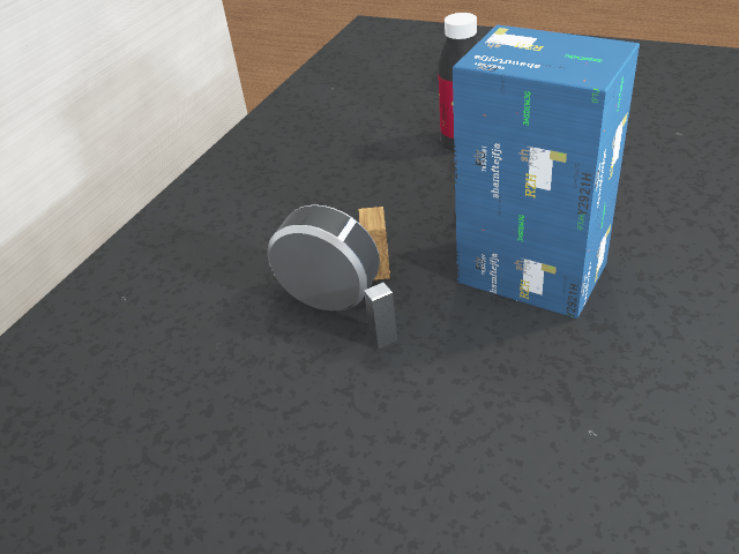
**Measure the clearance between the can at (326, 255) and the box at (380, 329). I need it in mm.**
18 mm

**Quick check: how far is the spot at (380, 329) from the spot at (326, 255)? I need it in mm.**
68 mm

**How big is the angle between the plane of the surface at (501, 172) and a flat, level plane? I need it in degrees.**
90 deg

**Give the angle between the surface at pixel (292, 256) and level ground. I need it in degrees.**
90 deg

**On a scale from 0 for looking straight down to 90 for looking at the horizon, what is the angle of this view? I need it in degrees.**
49 deg

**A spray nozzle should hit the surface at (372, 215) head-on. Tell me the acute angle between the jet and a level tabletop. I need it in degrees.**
90 deg

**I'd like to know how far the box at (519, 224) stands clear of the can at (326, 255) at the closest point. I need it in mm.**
62 mm

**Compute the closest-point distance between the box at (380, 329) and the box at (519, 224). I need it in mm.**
76 mm

